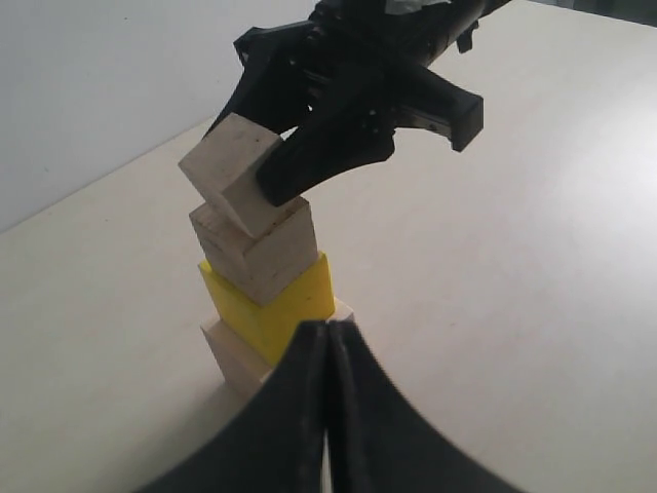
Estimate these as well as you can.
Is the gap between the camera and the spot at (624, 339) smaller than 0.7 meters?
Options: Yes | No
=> Yes
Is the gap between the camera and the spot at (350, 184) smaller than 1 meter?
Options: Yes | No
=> Yes
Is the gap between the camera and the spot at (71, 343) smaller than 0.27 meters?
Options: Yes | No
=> No
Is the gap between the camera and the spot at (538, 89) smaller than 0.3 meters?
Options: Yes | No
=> No
